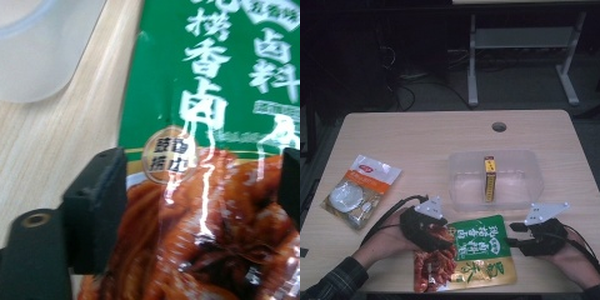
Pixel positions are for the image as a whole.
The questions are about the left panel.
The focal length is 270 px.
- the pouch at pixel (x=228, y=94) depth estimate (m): 0.129
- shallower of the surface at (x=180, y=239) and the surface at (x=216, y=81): surface at (x=180, y=239)
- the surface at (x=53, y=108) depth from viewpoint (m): 0.135
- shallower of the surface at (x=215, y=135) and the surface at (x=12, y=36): surface at (x=215, y=135)
